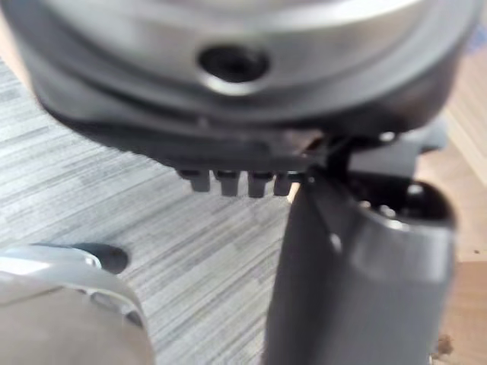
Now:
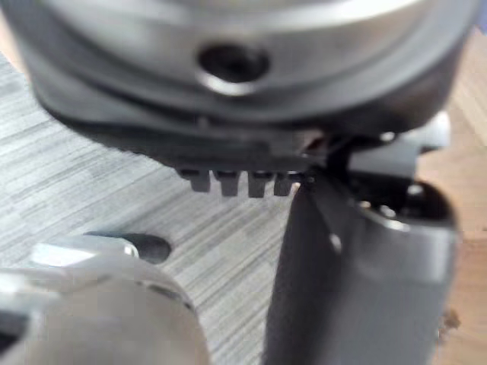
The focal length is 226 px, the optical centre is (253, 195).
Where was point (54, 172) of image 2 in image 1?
[44, 178]
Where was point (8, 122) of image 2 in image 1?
[4, 127]
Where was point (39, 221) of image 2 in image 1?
[23, 227]
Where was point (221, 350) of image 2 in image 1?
out of view
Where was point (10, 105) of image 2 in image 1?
[8, 111]
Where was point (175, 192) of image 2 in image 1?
[166, 202]
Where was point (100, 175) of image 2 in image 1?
[91, 182]
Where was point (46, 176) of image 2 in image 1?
[35, 182]
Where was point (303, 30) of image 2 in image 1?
moved
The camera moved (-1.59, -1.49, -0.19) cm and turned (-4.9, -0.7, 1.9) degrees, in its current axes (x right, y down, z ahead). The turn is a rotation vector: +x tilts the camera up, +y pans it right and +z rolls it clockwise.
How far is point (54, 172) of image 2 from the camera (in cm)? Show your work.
Same point in image 1: (44, 178)
Lens distortion: small
Without the rotation = (44, 178) rotated by (4.9, 0.7, -1.9) degrees = (47, 166)
Disparity in x = 47 − 54 = -7 px, too small to triangulate
Depth ≈ 53.4 cm
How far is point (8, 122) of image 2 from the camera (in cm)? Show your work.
Same point in image 1: (4, 127)
Lens distortion: small
Without the rotation = (4, 127) rotated by (4.9, 0.7, -1.9) degrees = (1, 115)
Disparity in x = 1 − 8 = -7 px, too small to triangulate
Depth ≈ 52.2 cm
